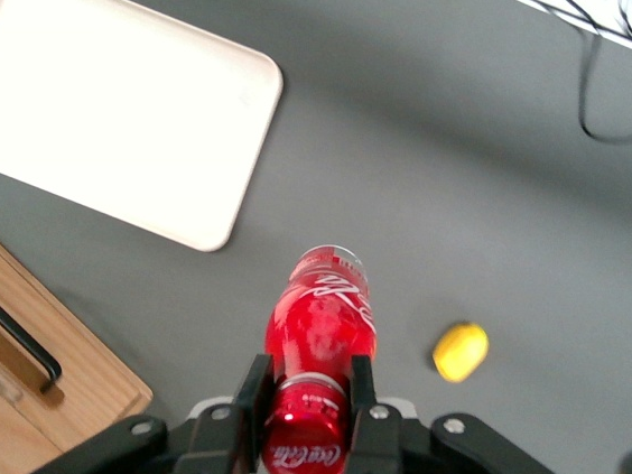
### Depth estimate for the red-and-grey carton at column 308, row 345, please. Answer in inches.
not visible

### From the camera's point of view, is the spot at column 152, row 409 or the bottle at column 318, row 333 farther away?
the spot at column 152, row 409

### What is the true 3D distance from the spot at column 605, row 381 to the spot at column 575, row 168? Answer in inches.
12.2 inches

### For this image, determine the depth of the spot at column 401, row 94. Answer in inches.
21.6 inches

